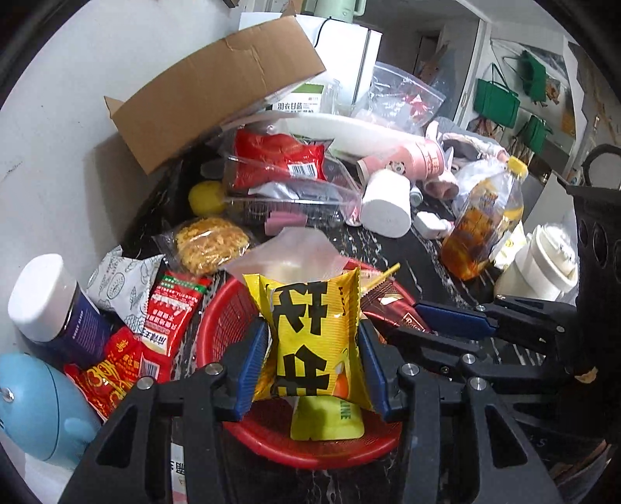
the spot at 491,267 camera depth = 0.352 m
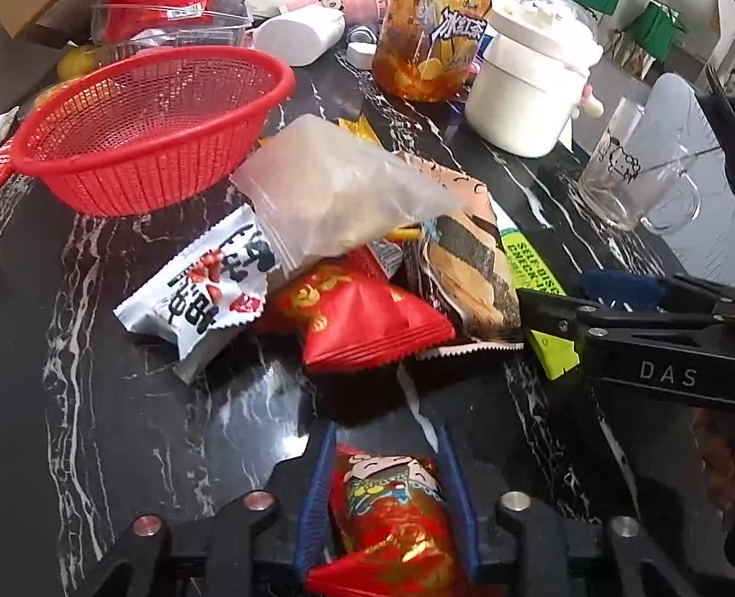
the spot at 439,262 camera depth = 0.148 m
